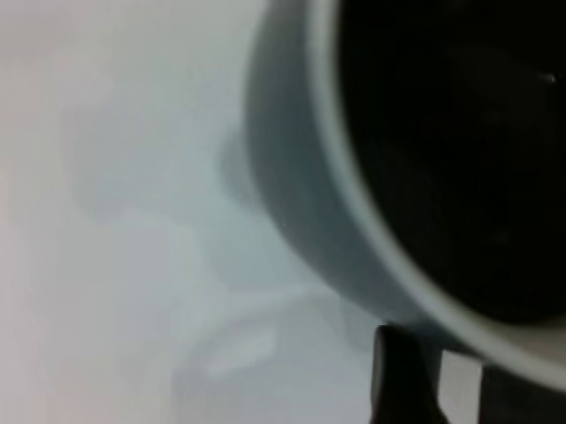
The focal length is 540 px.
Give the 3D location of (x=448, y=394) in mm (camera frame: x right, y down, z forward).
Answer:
(55, 58, 176)

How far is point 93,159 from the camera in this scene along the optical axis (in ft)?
0.531

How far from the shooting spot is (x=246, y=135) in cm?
16.7

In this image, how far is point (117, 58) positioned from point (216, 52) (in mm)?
29

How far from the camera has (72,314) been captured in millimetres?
164

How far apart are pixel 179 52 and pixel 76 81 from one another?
32 millimetres

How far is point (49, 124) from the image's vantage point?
0.160 metres

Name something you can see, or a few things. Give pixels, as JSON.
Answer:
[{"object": "cup wall", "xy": [301, 195]}]

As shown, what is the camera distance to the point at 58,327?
0.539ft

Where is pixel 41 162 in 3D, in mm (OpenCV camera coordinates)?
(-70, -16, 161)

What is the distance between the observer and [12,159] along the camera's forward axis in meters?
0.160

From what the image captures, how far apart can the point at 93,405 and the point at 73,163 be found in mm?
74

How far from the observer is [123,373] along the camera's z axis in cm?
16.7

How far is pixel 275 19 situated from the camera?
16.6cm
